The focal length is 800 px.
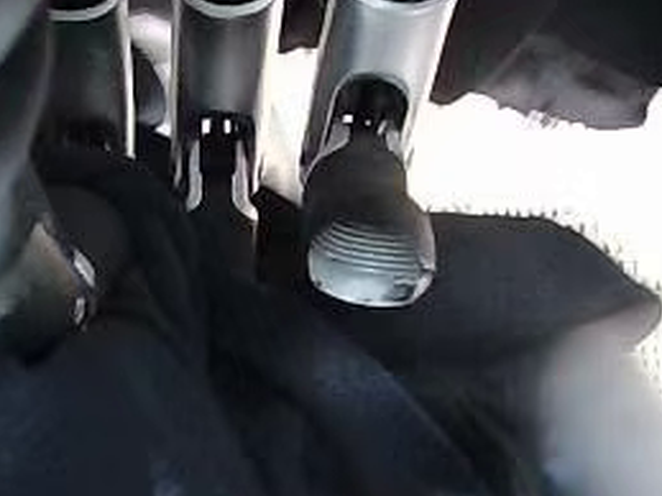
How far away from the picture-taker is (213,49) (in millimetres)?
138

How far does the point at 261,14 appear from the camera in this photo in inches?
5.42

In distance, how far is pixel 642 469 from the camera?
14.3cm

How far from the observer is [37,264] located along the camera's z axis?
0.076m

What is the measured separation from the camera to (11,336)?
0.263 feet

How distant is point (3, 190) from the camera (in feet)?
0.221

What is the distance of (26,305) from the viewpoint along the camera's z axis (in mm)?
79

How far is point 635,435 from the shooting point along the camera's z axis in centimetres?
14.3

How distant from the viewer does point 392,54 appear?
0.410 ft
